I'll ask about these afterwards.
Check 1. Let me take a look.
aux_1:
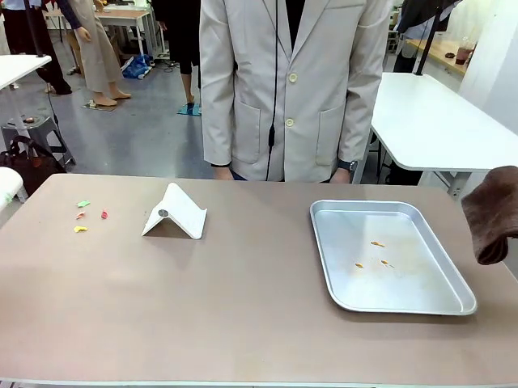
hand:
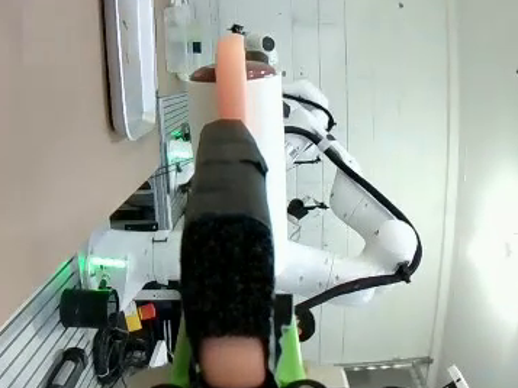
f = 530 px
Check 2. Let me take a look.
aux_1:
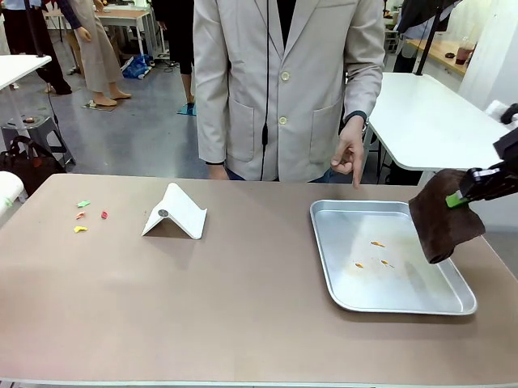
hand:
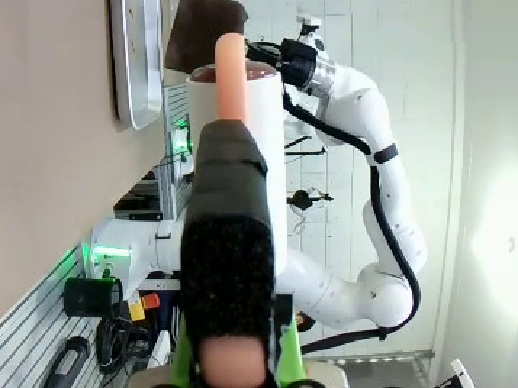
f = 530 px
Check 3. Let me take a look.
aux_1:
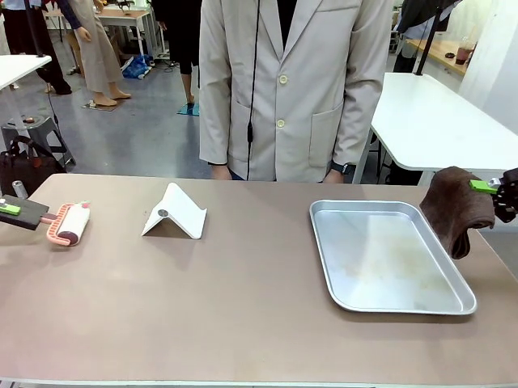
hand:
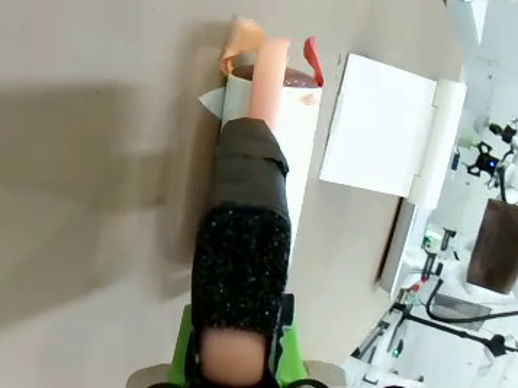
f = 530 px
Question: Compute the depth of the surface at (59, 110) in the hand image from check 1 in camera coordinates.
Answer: Estimated at 0.62 m.

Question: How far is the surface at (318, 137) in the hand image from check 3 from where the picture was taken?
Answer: 0.39 m from the camera.

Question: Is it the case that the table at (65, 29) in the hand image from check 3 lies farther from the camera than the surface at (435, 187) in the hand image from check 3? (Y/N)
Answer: N.

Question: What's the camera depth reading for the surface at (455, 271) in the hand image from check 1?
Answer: Somewhere near 4.02 m.

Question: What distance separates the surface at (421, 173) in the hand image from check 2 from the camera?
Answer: Its depth is about 4.15 m.

